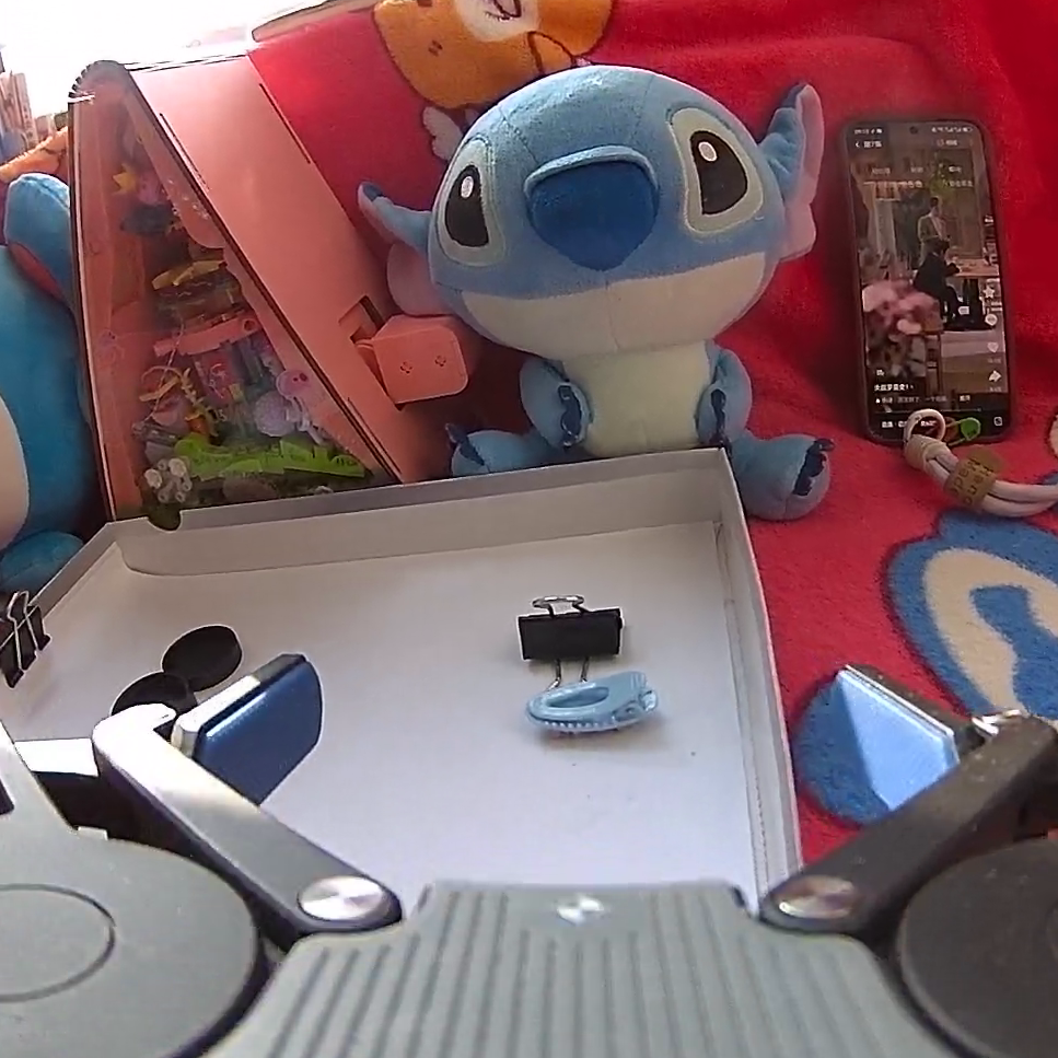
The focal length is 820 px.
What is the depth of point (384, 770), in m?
0.242
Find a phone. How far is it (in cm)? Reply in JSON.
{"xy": [931, 272], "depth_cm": 36.9}
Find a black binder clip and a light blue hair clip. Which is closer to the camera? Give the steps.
Black binder clip: pixel (570, 634), depth ~ 27.0 cm
Light blue hair clip: pixel (593, 707), depth ~ 23.8 cm
Comparison: 23.8 < 27.0
Answer: light blue hair clip
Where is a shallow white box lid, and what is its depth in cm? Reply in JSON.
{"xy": [748, 561], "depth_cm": 25.4}
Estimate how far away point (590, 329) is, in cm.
31.6
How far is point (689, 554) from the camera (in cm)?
31.4
